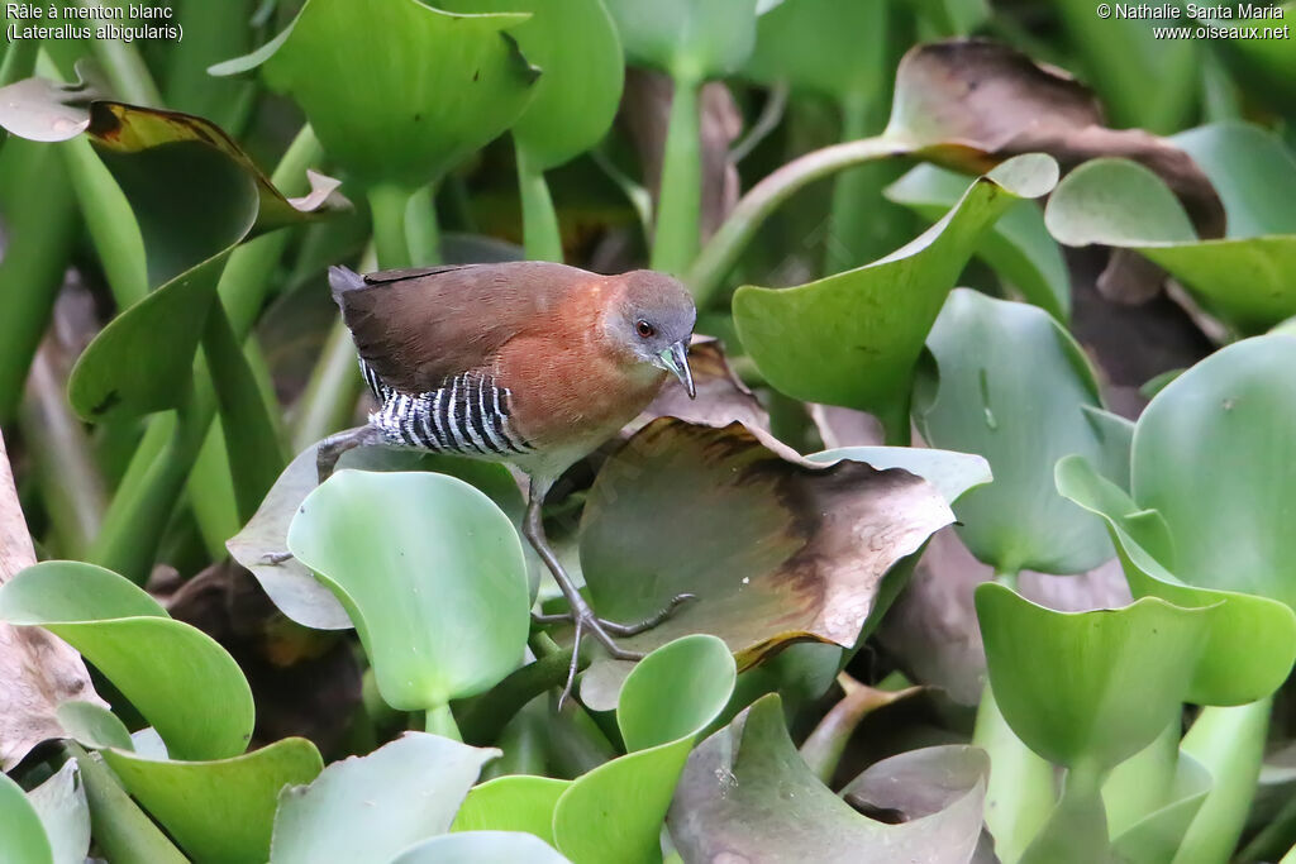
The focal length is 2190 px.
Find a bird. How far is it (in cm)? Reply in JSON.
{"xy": [515, 378], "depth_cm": 63.3}
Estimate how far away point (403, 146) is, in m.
0.609
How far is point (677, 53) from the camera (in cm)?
67.1
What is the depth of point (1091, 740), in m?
0.511
